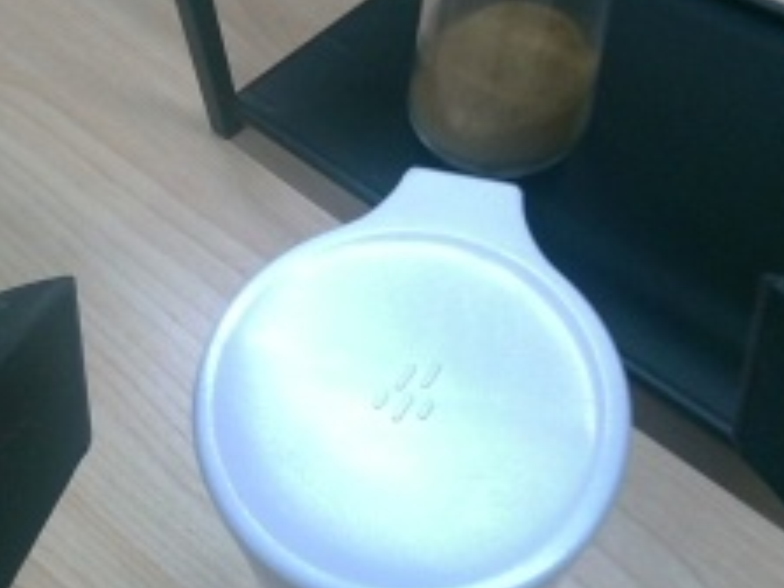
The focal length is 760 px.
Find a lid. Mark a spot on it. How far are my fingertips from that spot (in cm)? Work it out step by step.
Where the fingertips would meet: at (405, 304), depth ~ 11.2 cm
Lid: at (414, 404), depth ~ 13.4 cm
Ahead = object depth - fingertip depth = 13.4 - 11.2 = 2.2 cm
Right of the fingertips ~ 0.3 cm
Down from the fingertips ~ 1.9 cm
Distance = sqrt(ahead**2 + right**2 + down**2) = sqrt(2.2**2 + 0.3**2 + 1.9**2) = 2.9 cm
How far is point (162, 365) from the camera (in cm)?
29.3
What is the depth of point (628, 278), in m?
0.290
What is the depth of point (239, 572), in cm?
24.5
